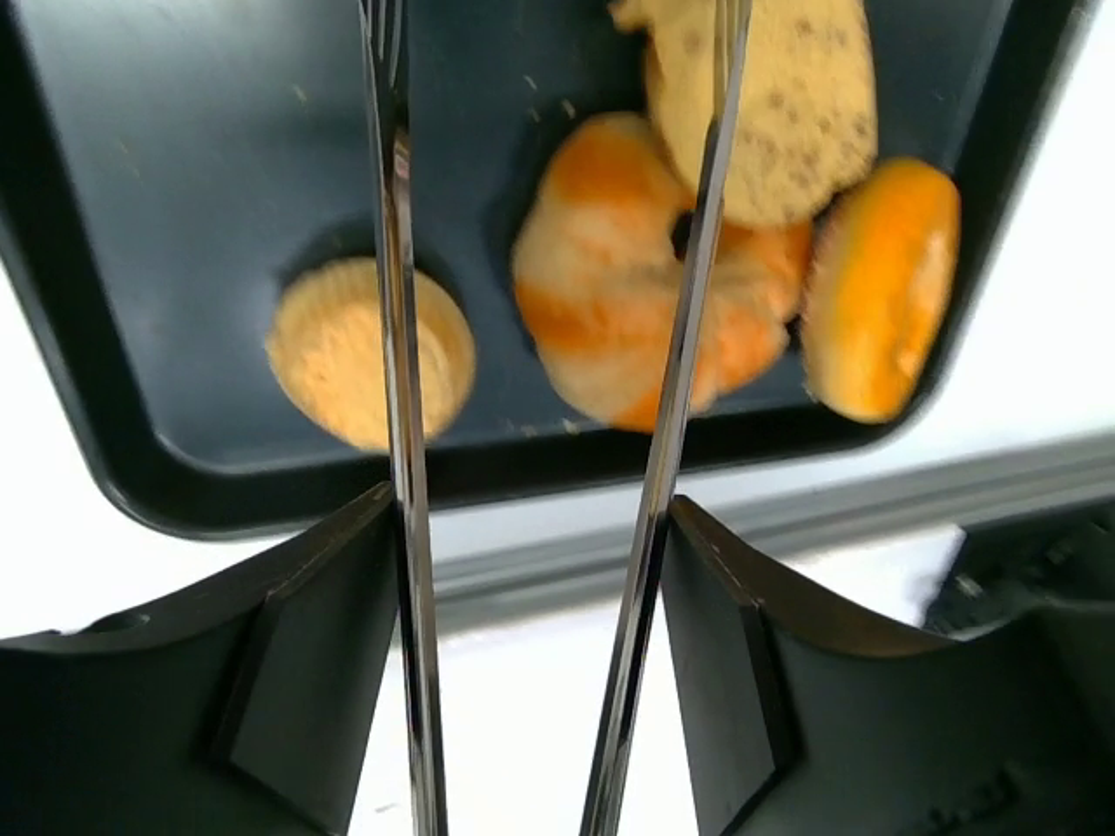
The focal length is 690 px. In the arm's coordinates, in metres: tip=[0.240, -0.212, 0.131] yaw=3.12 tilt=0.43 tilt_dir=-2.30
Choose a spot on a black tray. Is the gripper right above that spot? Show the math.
Black tray: pixel (183, 143)
Going straight down, the gripper lands at: (459, 329)
Offset right in the image ≈ -0.073 m
Offset up in the image ≈ 0.057 m
Image right, in the arm's axes = (cos(yaw), sin(yaw)) = (cos(3.12), sin(3.12)) = (-1.000, 0.022)
Image up, in the arm's axes = (-sin(yaw), cos(yaw)) = (-0.022, -1.000)
Move = offset right × image right + offset up × image up = -0.073 × (-1.000, 0.022) + 0.057 × (-0.022, -1.000) = (0.072, -0.059) m
New position = tip + move = (0.240, -0.212) + (0.072, -0.059) = (0.312, -0.271) m
Distance to move = √(0.072² + (-0.059)²) = 0.093 m
Lined up (within 0.02 m)? 0.093 ≥ 0.02, so no
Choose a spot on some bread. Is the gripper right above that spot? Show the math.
Bread: pixel (880, 277)
Going straight down, the gripper lands at: (459, 329)
Offset right in the image ≈ 0.137 m
Offset up in the image ≈ 0.016 m
Image right, in the arm's axes = (cos(yaw), sin(yaw)) = (cos(3.12), sin(3.12)) = (-1.000, 0.022)
Image up, in the arm's axes = (-sin(yaw), cos(yaw)) = (-0.022, -1.000)
Move = offset right × image right + offset up × image up = 0.137 × (-1.000, 0.022) + 0.016 × (-0.022, -1.000) = (-0.137, -0.013) m
New position = tip + move = (0.240, -0.212) + (-0.137, -0.013) = (0.103, -0.225) m
Distance to move = √((-0.137)² + (-0.013)²) = 0.138 m
Lined up (within 0.02 m)? 0.138 ≥ 0.02, so no
